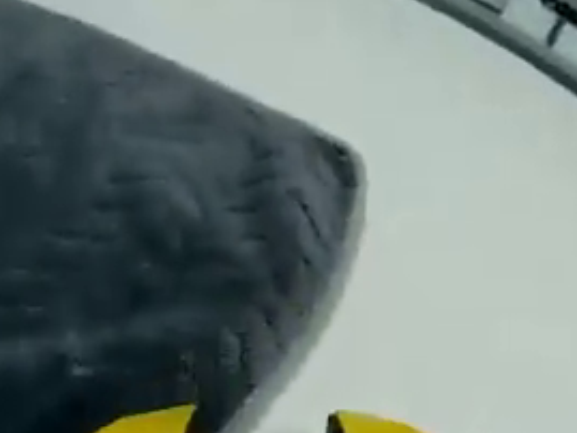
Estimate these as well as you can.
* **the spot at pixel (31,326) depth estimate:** 11.8 centimeters
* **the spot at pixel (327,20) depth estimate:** 46.3 centimeters
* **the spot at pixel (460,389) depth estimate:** 16.1 centimeters
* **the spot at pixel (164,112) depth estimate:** 22.2 centimeters
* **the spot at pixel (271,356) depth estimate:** 14.2 centimeters
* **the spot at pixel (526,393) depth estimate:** 16.9 centimeters
